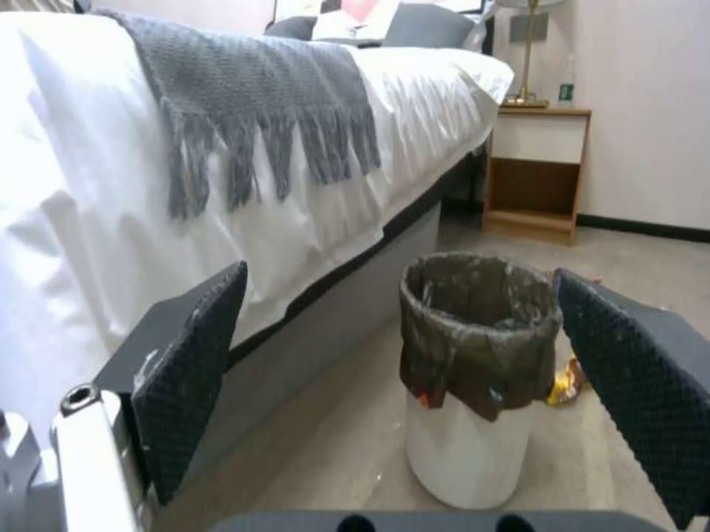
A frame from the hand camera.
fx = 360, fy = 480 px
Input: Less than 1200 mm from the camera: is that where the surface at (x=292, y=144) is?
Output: yes
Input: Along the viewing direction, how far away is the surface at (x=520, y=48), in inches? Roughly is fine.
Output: 65 in
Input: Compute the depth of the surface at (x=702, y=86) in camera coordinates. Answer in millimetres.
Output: 1400 mm
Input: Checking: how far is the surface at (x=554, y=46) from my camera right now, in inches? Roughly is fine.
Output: 63 in
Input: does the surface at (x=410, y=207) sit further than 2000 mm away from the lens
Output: no
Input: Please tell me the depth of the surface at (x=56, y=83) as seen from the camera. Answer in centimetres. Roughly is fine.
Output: 30 cm
